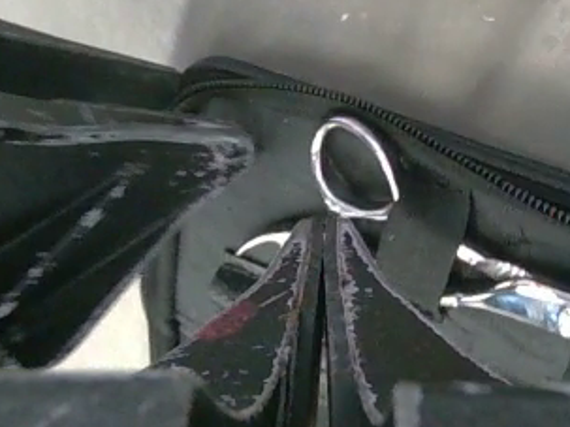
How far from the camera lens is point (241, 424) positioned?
0.142 ft

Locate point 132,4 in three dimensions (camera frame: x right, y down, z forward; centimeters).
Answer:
(-4.7, -6.5, 22.7)

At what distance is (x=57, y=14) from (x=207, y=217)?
8.8cm

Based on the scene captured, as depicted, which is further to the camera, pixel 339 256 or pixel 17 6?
pixel 17 6

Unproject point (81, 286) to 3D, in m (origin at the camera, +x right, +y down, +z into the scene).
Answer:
(-0.048, 0.017, 0.182)

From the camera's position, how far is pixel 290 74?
200 millimetres

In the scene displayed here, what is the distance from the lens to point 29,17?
25.8 centimetres

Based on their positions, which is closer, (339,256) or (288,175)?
(339,256)

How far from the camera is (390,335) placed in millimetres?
90

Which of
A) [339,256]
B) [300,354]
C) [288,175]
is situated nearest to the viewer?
[300,354]

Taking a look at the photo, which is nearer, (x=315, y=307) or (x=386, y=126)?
(x=315, y=307)

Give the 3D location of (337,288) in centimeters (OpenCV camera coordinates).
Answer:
(0.8, 1.1, 10.7)

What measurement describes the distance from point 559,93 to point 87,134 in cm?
10.3

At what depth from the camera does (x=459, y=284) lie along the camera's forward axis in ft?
0.57

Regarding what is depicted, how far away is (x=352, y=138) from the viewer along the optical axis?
17.8 cm

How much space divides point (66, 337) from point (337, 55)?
94 millimetres

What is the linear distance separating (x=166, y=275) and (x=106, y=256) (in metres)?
0.06

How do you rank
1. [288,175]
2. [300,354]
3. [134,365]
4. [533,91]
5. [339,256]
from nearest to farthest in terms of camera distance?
[300,354]
[339,256]
[533,91]
[288,175]
[134,365]

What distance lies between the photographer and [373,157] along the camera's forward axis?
0.18m

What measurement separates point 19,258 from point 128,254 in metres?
0.03

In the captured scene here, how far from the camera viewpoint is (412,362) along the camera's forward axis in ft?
0.27

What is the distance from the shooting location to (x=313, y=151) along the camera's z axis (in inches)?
7.30

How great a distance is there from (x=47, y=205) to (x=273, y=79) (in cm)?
6.7
